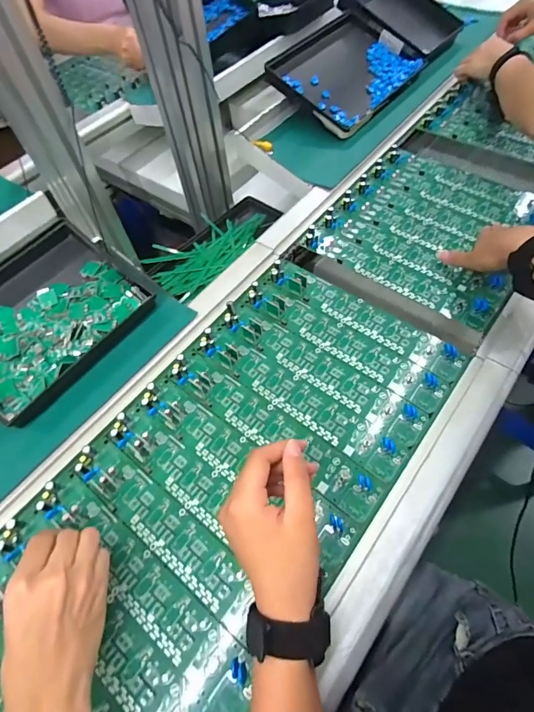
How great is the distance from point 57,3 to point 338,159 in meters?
0.906

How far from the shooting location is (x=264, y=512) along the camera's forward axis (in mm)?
276

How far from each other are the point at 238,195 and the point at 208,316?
385 mm

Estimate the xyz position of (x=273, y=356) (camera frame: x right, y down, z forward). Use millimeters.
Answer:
(9, 0, 499)

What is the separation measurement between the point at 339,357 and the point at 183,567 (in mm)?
283

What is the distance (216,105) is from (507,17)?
24.20 inches

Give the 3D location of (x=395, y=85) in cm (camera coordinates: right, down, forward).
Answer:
(24.9, -52.4, 77.6)

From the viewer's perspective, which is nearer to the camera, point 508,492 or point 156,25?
point 156,25

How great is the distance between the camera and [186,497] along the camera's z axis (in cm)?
41.5

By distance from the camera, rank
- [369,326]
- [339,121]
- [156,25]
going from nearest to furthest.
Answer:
[369,326] < [156,25] < [339,121]

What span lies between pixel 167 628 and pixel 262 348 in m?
0.302

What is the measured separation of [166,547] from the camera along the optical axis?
391 mm

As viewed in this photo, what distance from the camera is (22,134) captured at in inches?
20.72

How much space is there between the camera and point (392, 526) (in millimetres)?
367

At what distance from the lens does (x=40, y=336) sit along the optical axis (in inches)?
19.35

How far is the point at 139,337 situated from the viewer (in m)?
0.526

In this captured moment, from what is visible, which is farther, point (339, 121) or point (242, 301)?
point (339, 121)

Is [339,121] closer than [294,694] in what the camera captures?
No

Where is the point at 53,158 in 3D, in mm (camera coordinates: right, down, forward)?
(-279, -258, 524)

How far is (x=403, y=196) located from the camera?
63.6 cm

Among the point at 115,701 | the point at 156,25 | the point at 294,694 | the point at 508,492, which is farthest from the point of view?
the point at 508,492

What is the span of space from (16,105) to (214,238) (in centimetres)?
34.1

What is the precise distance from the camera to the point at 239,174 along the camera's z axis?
0.792 meters
